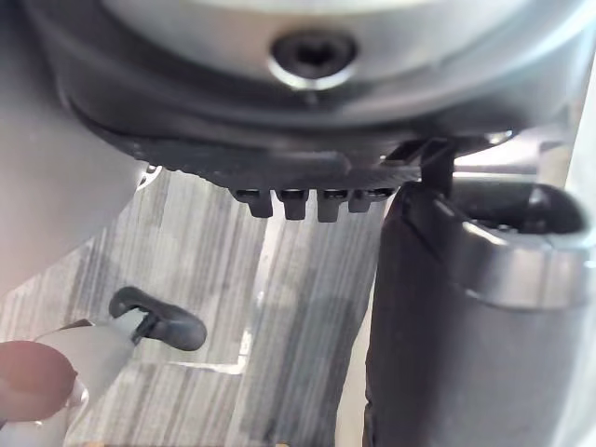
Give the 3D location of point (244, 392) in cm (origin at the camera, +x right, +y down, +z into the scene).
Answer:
(-15.5, 36.1, 65.2)

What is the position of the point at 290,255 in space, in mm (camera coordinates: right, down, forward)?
(-45, 38, 617)

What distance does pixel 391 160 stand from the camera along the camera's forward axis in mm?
62

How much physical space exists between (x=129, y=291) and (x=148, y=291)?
0.111 ft

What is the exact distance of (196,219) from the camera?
22.16 inches

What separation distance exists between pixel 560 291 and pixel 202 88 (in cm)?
6.3

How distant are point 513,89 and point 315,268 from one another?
0.602 metres

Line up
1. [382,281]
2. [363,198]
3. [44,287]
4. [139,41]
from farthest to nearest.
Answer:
[44,287] > [363,198] > [382,281] > [139,41]

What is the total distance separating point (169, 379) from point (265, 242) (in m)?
0.368

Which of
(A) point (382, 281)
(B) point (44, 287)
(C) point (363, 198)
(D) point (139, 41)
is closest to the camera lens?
(D) point (139, 41)

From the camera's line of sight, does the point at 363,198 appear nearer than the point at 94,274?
Yes

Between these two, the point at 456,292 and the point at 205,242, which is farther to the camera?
the point at 205,242

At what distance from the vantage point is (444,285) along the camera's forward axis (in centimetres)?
4.7

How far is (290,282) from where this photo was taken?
0.629 meters

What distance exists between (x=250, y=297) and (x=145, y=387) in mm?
296

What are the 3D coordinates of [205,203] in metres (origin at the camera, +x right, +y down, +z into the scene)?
(-0.213, -0.071, 0.561)

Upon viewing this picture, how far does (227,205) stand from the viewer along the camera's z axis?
1.872 ft

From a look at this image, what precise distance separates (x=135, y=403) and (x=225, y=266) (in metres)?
0.361

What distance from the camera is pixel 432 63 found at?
0.133 ft

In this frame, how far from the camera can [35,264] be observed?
8.4 centimetres

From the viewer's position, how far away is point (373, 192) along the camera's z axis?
0.347 feet

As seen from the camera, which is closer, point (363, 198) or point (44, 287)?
point (363, 198)

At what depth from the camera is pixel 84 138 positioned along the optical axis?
2.90 inches
